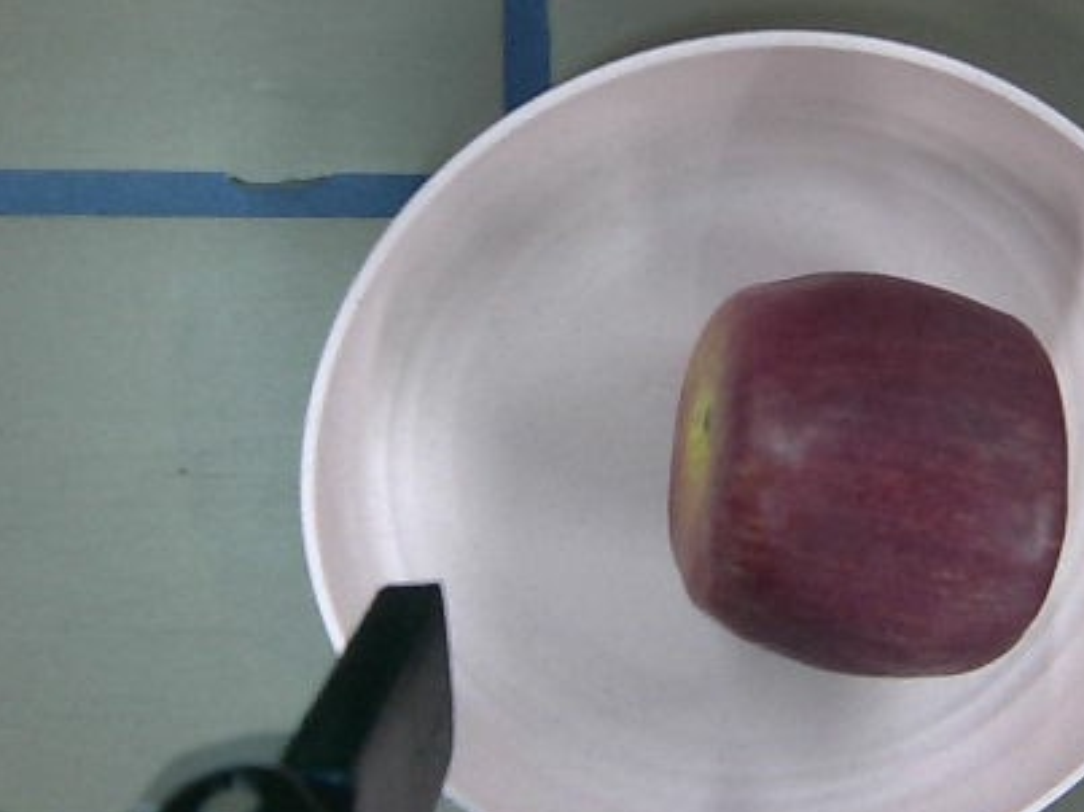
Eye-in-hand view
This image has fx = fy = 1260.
The side of the image the bowl at pixel (528, 307) must move toward to reach the apple at pixel (867, 474) is the right.
Looking at the image, the bowl at pixel (528, 307) is positioned relative to the apple at pixel (867, 474) in this vertical direction: up.
